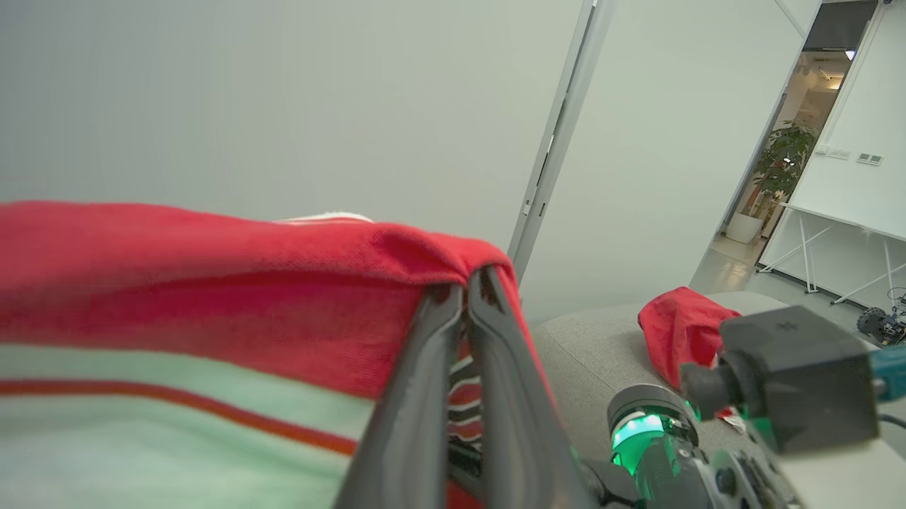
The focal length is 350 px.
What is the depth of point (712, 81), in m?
0.932
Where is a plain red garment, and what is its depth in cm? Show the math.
Position in the image: (679, 340)
Edge pixels: (657, 370), (701, 295)
Apparent size = √((701 - 657)² + (370 - 295)²) = 87 px
Physical size ≈ 12.9 cm
Distance = focal length · physical size / apparent size = 350 · 12.9 / 87 = 51.9 cm
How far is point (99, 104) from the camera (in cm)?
39.8
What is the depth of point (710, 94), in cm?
95.6
